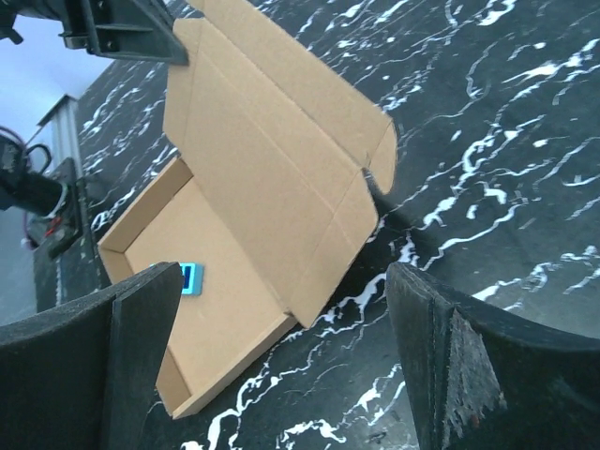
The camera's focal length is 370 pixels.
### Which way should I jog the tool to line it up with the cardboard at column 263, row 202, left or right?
left

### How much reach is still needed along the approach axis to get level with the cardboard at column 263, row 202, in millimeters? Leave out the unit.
106

